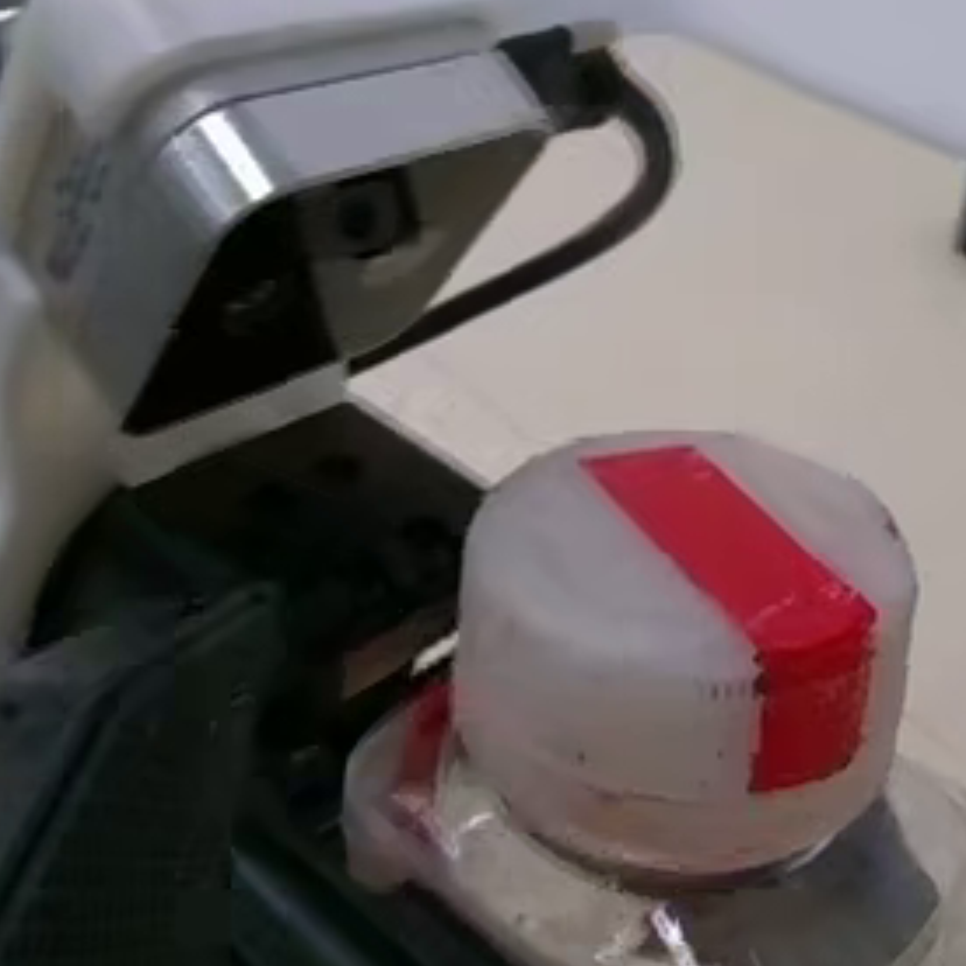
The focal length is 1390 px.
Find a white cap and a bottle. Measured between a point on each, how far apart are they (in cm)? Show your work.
White cap: pixel (687, 603), depth: about 10.2 cm
Bottle: pixel (649, 785), depth: about 10.2 cm
Difference in the image plane: about 1.4 cm
Depth difference = 10.2 - 10.2 = 0.0 cm
Distance = sqrt(difference in the image plane^2 + depth difference^2) = sqrt(1.4^2 + 0.0^2) = 1.4 cm
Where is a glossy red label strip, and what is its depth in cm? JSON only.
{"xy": [806, 621], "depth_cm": 10.1}
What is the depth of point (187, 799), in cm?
8.3
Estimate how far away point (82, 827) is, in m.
0.069
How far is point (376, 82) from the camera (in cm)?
12.3
